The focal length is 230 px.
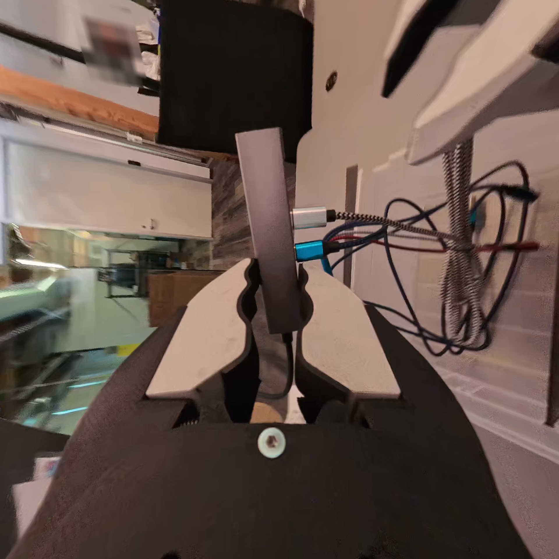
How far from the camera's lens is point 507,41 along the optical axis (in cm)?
7.3

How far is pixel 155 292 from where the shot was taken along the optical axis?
2381mm

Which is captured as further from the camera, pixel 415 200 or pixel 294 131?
pixel 294 131

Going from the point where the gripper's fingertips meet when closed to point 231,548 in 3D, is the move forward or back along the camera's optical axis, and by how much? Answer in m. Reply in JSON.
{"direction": "back", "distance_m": 0.106}

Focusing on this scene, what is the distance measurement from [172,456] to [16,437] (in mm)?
445

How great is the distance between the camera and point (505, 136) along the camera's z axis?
0.228 meters

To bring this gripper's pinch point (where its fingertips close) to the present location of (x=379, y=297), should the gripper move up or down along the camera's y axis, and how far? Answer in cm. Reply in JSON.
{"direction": "down", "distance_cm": 3.6}

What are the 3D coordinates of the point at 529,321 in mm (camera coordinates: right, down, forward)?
(223, 38, 209)

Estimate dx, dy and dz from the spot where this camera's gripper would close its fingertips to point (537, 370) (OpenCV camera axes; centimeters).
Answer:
(22.5, 8.8, 6.1)

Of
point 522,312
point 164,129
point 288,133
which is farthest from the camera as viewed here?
point 288,133

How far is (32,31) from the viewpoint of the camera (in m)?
3.218

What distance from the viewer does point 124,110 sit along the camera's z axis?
2147 mm

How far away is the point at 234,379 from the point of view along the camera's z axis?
0.224 ft

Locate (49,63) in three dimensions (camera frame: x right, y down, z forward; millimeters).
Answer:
(-3263, -3069, 3325)

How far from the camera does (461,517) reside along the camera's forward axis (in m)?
0.040

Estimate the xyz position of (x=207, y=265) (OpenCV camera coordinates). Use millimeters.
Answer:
(-1270, -240, 4151)

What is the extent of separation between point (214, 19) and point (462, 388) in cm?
96.5

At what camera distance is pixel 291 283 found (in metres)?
0.126

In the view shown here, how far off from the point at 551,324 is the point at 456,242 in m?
0.117

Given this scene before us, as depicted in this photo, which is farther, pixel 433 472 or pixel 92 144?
pixel 92 144

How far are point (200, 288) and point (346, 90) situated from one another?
2428 millimetres

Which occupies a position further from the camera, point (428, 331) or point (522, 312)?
point (428, 331)

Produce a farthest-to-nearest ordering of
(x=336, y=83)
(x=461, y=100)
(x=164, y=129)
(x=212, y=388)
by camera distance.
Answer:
(x=164, y=129) > (x=336, y=83) > (x=461, y=100) > (x=212, y=388)

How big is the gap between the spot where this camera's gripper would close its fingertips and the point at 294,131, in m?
0.655

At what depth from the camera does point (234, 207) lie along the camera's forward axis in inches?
116.62

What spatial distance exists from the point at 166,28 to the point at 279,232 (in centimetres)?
83.9

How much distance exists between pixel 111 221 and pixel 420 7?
4.013 m
